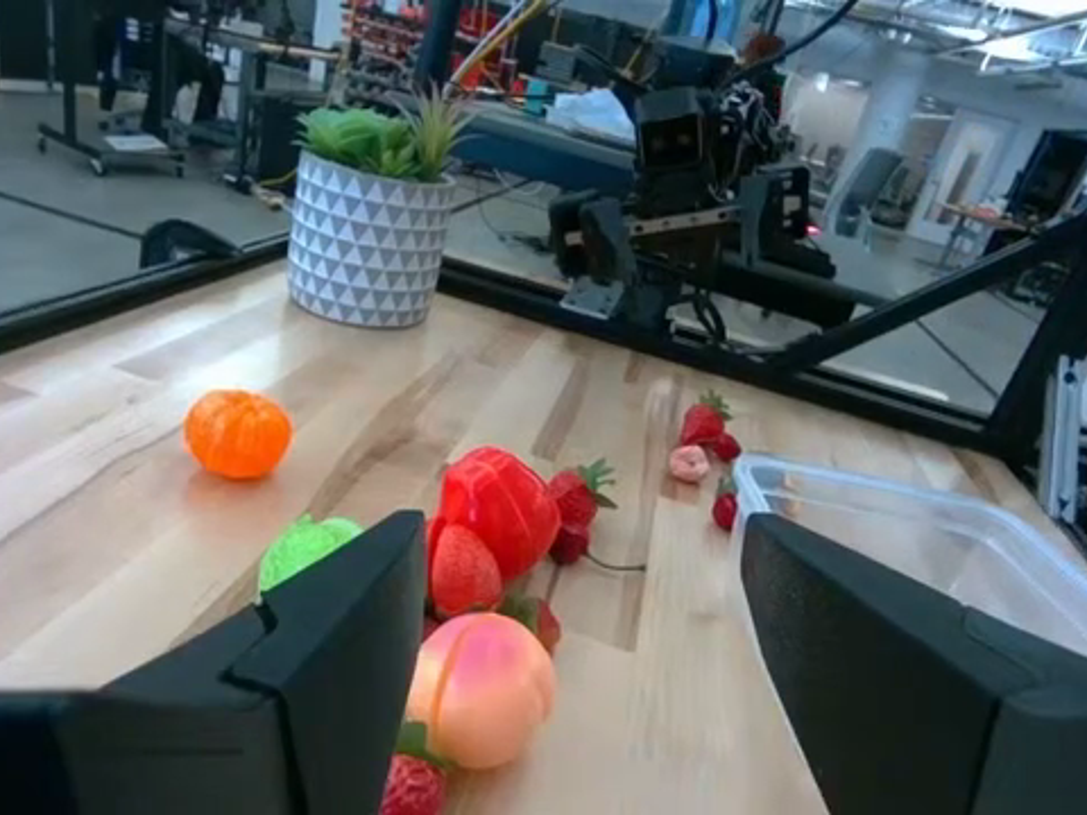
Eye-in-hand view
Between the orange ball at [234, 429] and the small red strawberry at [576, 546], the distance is 18.7 centimetres.
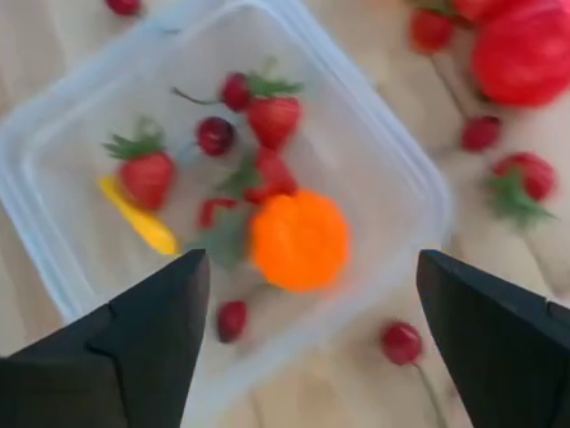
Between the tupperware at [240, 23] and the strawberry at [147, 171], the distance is 12.1 centimetres.
